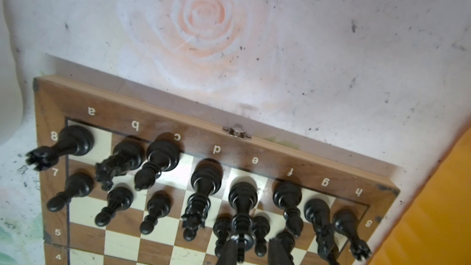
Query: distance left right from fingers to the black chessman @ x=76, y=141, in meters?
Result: Maybe 0.101m to the left.
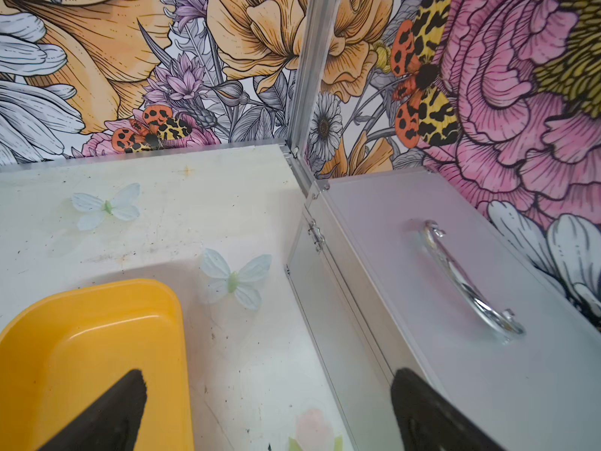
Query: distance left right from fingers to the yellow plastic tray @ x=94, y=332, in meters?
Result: Maybe 0.203m to the left.
